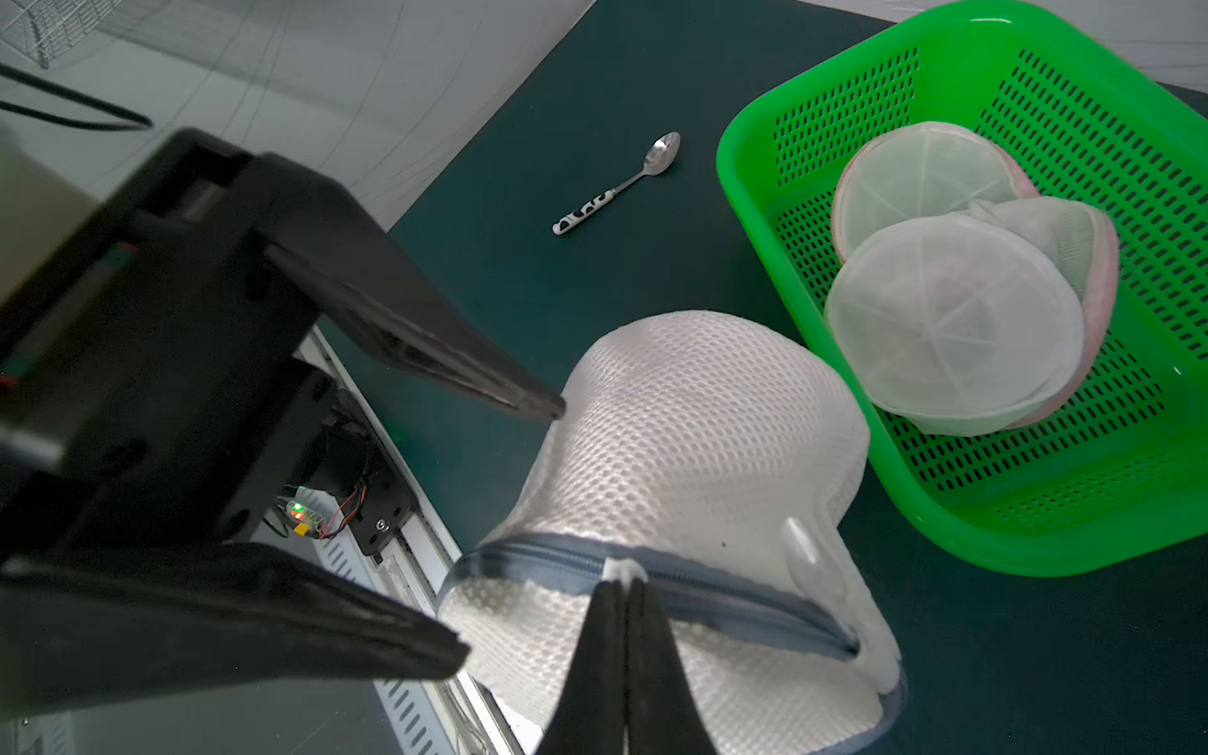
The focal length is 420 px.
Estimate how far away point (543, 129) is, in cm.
61.7
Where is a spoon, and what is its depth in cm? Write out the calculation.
Location: (660, 155)
Endpoints: (568, 230), (680, 139)
Apparent span = sqrt((680 - 568)**2 + (230 - 139)**2) = 144 px
Real span ~ 16.7 cm
Distance = focal length * real span / apparent span = 420 * 16.7 / 144 = 48.7 cm
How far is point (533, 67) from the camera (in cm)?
67.4
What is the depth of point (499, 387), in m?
0.119
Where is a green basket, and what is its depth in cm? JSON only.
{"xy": [1059, 496], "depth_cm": 27.7}
